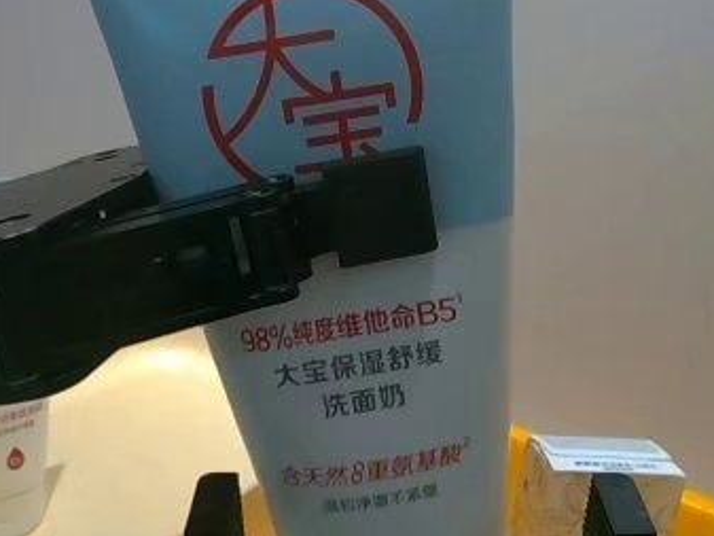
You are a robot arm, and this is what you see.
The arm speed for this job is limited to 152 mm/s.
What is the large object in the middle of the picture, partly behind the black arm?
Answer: It is a blue and white tube of Dabao face wash.
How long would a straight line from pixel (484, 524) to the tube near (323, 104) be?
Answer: 0.097 m.
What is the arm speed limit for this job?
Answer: 152 mm/s
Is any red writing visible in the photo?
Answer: Yes, there is red writing visible.
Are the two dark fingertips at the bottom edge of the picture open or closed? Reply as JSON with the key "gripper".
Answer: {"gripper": "open"}
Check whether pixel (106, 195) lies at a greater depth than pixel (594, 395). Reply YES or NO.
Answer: NO.
